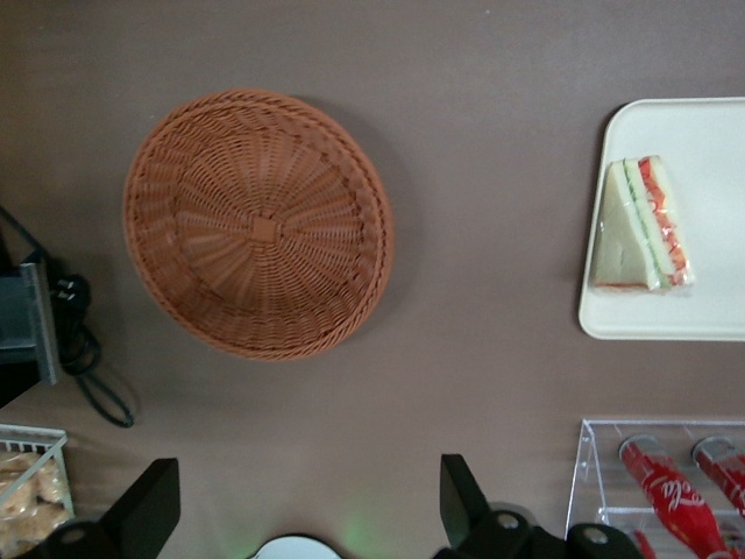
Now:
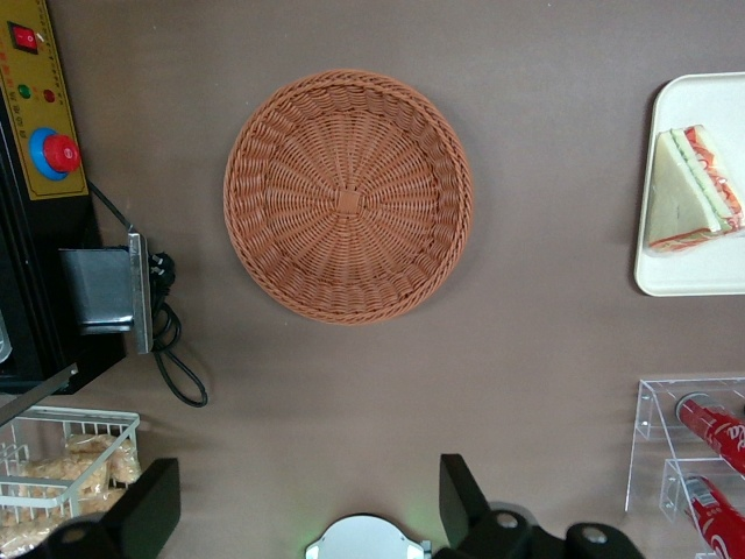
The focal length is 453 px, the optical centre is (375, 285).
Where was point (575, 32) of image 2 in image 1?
[517, 44]
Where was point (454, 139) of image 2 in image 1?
[370, 170]
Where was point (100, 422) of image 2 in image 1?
[25, 441]
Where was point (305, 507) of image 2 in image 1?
[240, 525]
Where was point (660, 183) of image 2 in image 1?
[607, 220]
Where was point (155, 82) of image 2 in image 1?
[48, 90]
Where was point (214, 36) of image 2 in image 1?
[109, 40]
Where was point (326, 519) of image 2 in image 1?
[261, 537]
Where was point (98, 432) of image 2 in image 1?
[23, 450]
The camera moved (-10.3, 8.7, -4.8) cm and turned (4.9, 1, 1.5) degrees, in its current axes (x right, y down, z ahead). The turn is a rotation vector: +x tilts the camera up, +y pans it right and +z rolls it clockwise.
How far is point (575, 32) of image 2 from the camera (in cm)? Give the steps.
In image 1: (517, 44)
Lens distortion: small
With the camera's turn undone = (517, 44) rotated by (-4.9, -1, -1.5) degrees = (497, 89)
Parallax in x = 497 - 575 = -78 px
Pixels from centre = 497 - 375 = 122 px
Depth = (focal length · move right - pixels from centre · move ahead) / parallax = (453 · (-10.3) - 122 · (-4.8)) / (-78) = (-4665.9 - (-585.6)) / (-78) = -4080.3 / (-78) = 52.3 cm
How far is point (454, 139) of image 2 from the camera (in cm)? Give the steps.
In image 1: (370, 170)
Lens distortion: small
With the camera's turn undone = (370, 170) rotated by (-4.9, -1, -1.5) degrees = (360, 211)
Parallax in x = 360 - 454 = -94 px
Pixels from centre = 360 - 375 = -15 px
Depth = (focal length · move right - pixels from centre · move ahead) / parallax = (453 · (-10.3) - (-15) · (-4.8)) / (-94) = (-4665.9 - 72) / (-94) = -4737.9 / (-94) = 50.4 cm
